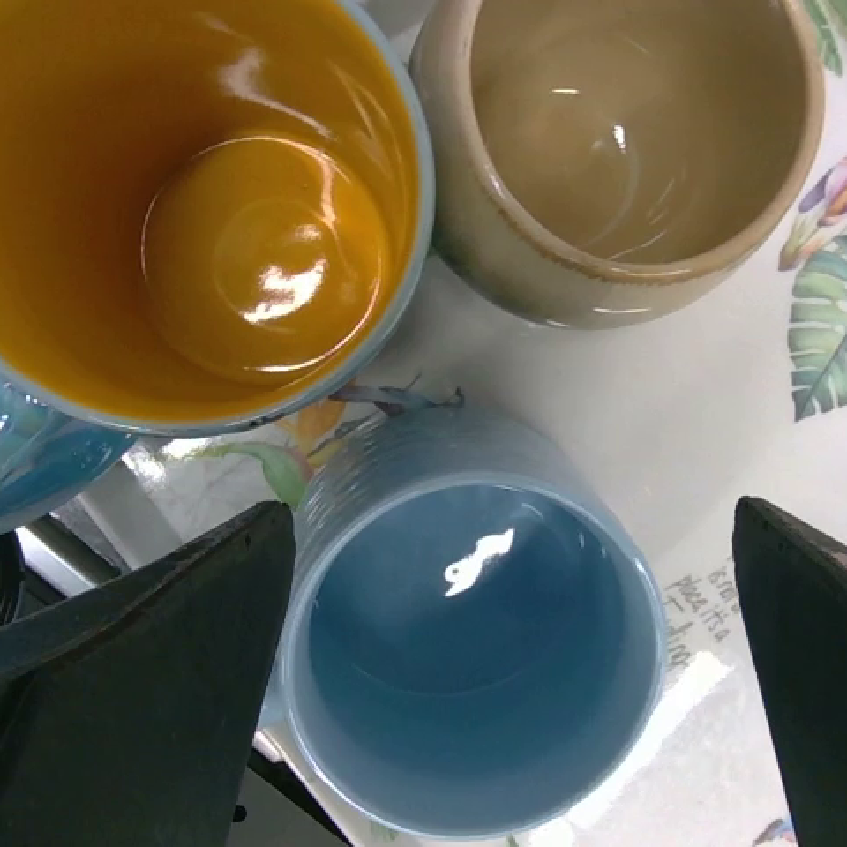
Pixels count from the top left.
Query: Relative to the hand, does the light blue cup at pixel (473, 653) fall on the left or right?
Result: Easy: left.
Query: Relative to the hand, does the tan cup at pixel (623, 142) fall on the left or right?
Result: Easy: right.
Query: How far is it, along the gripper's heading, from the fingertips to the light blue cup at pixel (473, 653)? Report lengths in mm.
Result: Roughly 15 mm ahead of the tips.
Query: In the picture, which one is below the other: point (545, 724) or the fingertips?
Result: Point (545, 724) appears below the fingertips in the picture.
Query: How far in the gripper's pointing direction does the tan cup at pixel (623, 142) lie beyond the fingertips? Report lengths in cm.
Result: 14.9 cm ahead.
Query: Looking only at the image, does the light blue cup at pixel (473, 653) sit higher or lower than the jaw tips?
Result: In the image, the light blue cup at pixel (473, 653) appears lower than the jaw tips.
